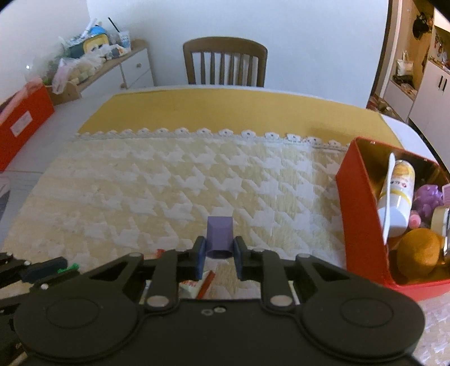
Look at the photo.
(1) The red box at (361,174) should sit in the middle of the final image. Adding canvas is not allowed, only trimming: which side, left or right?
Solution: left
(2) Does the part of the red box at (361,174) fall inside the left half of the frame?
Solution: no
